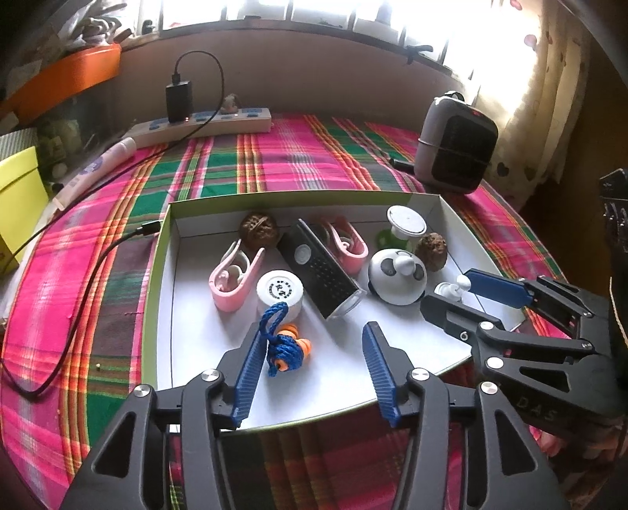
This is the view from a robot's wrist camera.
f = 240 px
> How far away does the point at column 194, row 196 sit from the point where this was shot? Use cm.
about 20.9 cm
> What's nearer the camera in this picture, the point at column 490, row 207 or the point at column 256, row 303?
the point at column 256, row 303
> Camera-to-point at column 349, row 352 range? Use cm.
about 13.7 cm
